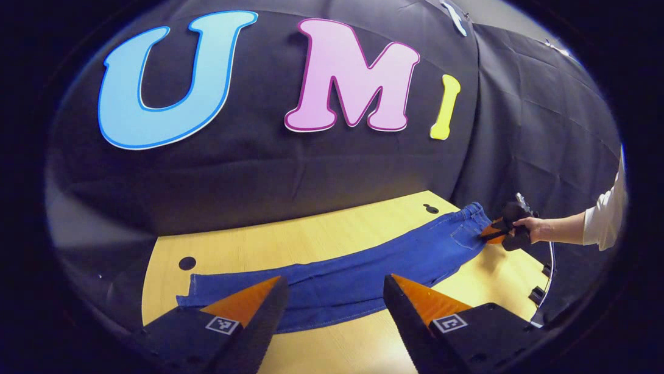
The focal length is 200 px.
**Question:** i need the depth for point (185, 140)
**Answer:** Approximately 296 mm.

**Question:** Can you tell how much farther the camera is from point (355, 179) than from point (262, 107)?
**Answer:** Approximately 236 mm.

**Question:** What's the distance between point (180, 161) and point (262, 107)?
**Answer:** Approximately 218 mm.

**Question:** Camera distance of point (180, 161)?
**Answer:** Approximately 316 mm.

**Question:** How far does the camera sit from point (182, 266)?
**Answer:** Approximately 357 mm.

**Question:** How distant is point (302, 205) from point (185, 140)?
**Answer:** Approximately 365 mm.

